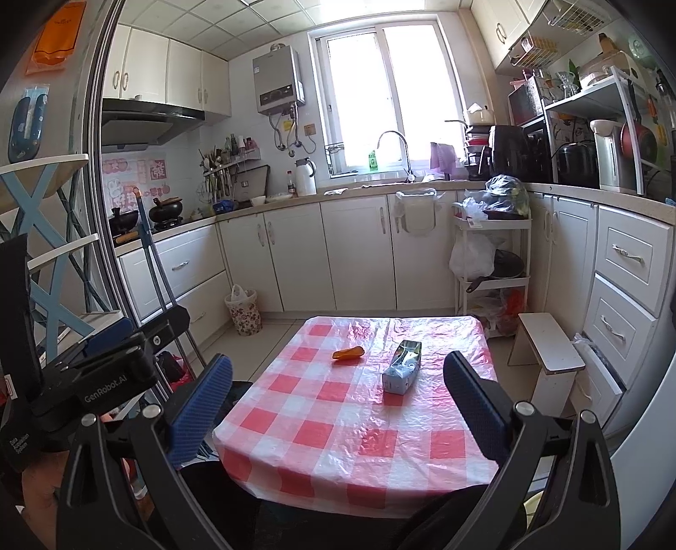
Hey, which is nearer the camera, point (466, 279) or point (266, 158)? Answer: Point (466, 279)
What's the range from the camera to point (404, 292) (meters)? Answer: 1.44 meters
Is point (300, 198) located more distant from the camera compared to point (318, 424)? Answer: Yes
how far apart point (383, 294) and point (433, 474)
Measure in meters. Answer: 1.24 meters
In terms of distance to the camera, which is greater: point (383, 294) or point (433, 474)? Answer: Point (383, 294)
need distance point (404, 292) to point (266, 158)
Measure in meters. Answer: 1.49 meters
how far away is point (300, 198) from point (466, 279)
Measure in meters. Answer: 0.97 meters
